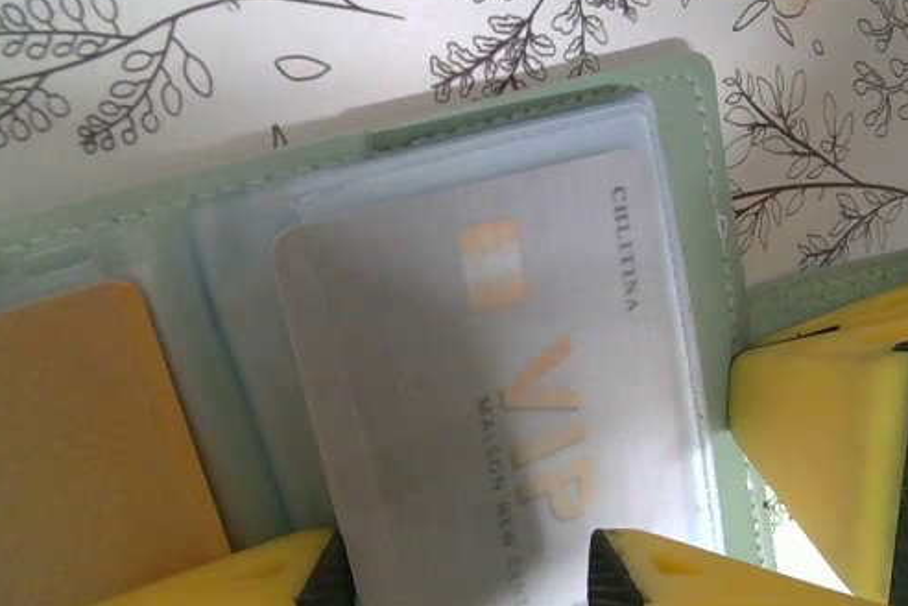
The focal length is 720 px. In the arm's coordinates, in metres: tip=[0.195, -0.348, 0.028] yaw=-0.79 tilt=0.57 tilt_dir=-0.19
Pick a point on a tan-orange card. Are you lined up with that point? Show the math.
Tan-orange card: at (35, 490)
Where the gripper would land: (464, 554)
Error right in the picture ~ -0.049 m
Error up in the picture ~ 0.017 m
Picture right, in the arm's axes = (cos(yaw), sin(yaw)) = (cos(-0.79), sin(-0.79)) = (0.704, -0.710)
Picture up, in the arm's axes = (-sin(yaw), cos(yaw)) = (0.710, 0.704)
Move = error right * picture right + error up * picture up = -0.049 * (0.704, -0.710) + 0.017 * (0.710, 0.704) = (-0.022, 0.047) m
Target = tip + move = (0.195, -0.348) + (-0.022, 0.047) = (0.173, -0.301) m
Length of the move = sqrt((-0.022)**2 + 0.047**2) = 0.052 m
Lined up (within 0.02 m)? 0.052 >= 0.02, so no
